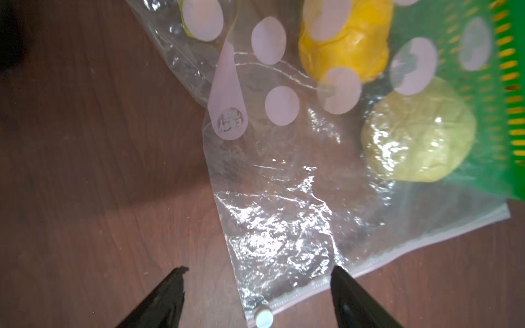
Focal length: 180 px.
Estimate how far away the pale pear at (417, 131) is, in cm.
12.9
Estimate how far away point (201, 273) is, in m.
0.153
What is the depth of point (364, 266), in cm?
19.4
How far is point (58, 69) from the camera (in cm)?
12.4
